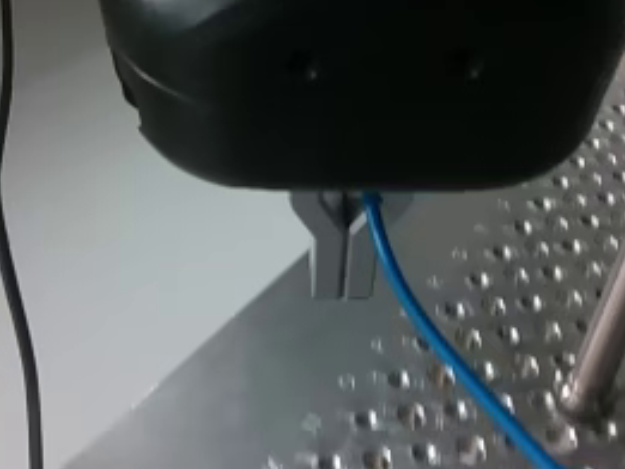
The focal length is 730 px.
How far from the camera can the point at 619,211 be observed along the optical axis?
309mm

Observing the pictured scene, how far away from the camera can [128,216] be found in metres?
1.463

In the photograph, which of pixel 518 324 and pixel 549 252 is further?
pixel 549 252

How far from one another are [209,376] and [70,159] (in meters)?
1.485

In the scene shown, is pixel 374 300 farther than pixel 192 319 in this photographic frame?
No

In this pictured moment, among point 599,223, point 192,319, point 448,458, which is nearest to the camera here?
point 448,458

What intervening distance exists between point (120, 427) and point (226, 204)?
4.230 feet

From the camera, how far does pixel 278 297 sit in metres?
0.265

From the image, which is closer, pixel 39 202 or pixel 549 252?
pixel 549 252

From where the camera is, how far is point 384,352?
0.807 feet

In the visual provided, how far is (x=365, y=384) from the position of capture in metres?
0.236

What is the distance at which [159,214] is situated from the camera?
1.470 meters

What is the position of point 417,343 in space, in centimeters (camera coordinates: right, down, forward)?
(3.6, 3.8, 25.1)

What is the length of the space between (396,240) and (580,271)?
7.1cm

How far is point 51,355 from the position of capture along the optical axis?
116.7 centimetres

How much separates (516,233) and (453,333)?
0.066 meters

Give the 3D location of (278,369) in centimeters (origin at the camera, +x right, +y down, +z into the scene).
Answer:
(-1.1, 4.5, 23.9)

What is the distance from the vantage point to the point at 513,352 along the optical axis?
9.76 inches

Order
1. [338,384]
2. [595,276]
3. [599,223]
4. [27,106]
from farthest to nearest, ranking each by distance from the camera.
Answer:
1. [27,106]
2. [599,223]
3. [595,276]
4. [338,384]

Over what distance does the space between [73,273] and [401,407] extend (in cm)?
119.3

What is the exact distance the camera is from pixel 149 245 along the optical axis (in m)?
1.393

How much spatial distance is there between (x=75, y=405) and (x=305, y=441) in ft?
3.168

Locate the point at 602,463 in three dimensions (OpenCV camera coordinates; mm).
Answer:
(85, 67, 216)
